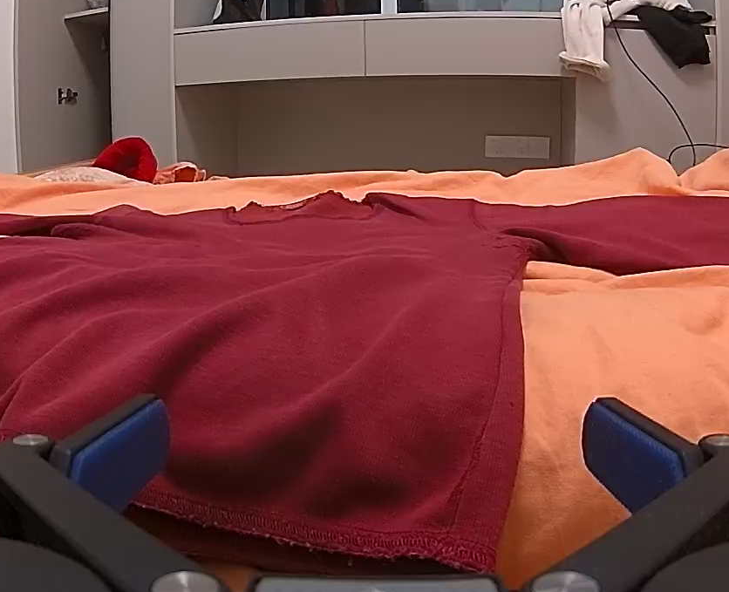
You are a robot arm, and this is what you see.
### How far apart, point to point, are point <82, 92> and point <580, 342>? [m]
2.743 metres.

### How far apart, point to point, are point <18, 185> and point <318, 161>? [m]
1.989 metres.

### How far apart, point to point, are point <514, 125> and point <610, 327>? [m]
2.399 metres.

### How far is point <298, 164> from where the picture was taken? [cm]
277.3 centimetres.

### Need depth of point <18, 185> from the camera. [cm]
83.1 centimetres.

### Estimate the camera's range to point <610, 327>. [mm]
295 millimetres.

